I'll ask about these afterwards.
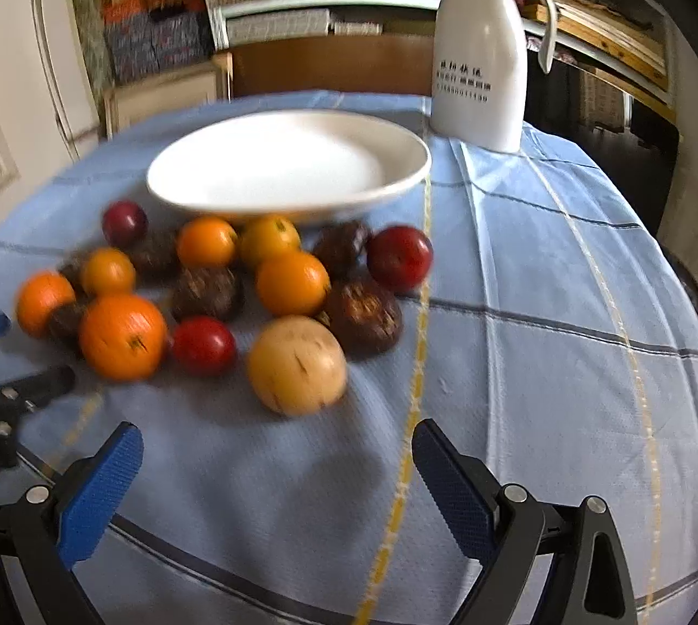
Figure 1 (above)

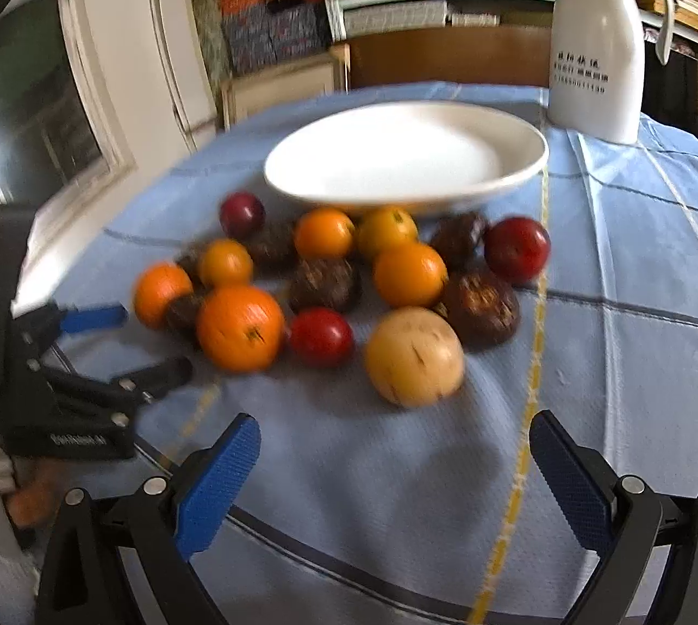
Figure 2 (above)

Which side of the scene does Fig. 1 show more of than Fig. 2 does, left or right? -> right
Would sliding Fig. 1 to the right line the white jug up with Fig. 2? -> yes
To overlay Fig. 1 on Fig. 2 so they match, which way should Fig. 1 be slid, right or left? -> right
